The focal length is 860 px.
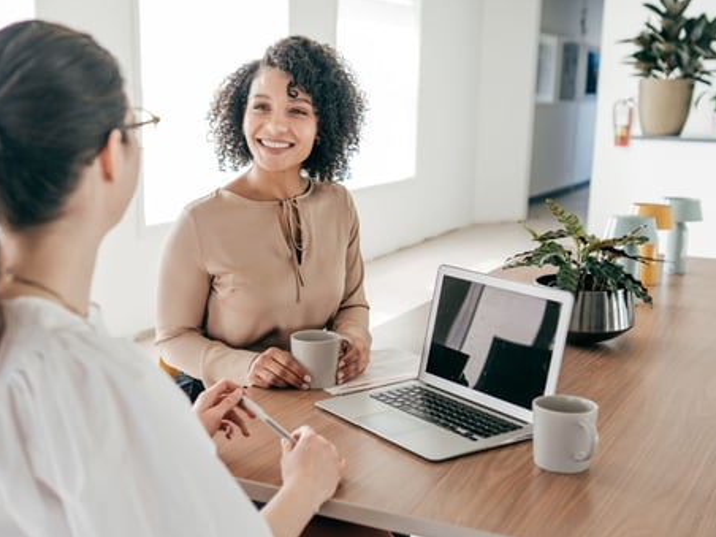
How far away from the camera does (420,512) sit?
107 centimetres

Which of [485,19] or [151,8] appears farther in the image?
[485,19]

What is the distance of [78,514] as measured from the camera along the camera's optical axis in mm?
759

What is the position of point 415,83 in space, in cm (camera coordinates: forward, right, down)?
(701, 47, -151)

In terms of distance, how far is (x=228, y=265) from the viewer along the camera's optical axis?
176 centimetres

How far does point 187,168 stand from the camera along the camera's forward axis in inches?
183

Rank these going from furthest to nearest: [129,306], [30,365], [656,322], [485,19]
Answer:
[485,19]
[129,306]
[656,322]
[30,365]

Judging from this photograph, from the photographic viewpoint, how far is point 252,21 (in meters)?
4.98

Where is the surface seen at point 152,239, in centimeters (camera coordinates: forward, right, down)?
(427, -103, -14)

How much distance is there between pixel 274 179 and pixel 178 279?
33cm

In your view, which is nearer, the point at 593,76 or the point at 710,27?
the point at 710,27

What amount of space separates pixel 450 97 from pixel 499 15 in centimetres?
115

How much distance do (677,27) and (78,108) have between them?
17.4ft

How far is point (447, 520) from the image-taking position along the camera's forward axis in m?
1.05

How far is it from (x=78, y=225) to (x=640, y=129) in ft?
18.0

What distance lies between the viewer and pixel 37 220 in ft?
2.76

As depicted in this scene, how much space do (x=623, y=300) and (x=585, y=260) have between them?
111 mm

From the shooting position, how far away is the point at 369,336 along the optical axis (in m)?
1.79

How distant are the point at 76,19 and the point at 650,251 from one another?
2558 millimetres

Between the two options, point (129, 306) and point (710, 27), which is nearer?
point (129, 306)

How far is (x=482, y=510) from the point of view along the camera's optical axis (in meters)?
1.07

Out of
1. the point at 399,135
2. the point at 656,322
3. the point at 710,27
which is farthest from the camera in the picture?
the point at 399,135

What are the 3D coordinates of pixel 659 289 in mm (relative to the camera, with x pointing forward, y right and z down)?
(2353, 813, 56)
